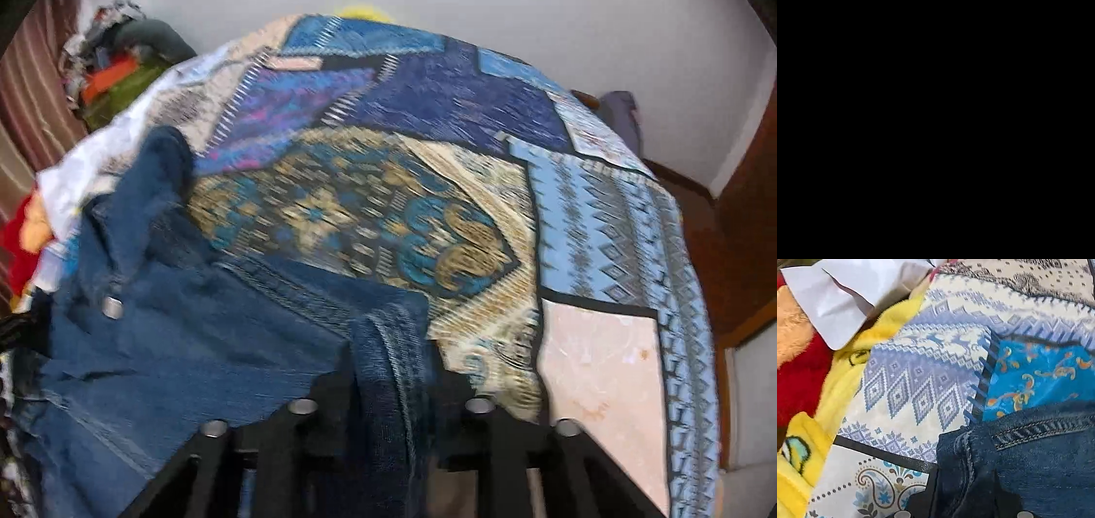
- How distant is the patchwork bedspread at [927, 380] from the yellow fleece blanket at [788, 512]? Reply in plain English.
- It comes to 4.8 inches.
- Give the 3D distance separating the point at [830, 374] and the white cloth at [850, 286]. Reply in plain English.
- I get 5.1 inches.
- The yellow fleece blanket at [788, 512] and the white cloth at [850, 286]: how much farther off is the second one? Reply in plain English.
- Close to 6.9 inches.
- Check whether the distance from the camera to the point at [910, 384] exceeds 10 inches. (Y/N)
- N.
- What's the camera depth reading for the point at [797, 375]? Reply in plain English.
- I'd say 8.1 inches.
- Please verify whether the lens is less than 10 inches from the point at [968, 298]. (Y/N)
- Y.
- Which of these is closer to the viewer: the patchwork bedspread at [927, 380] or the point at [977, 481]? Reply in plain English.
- the point at [977, 481]
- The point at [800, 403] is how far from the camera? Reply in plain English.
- Somewhere near 7.9 inches.
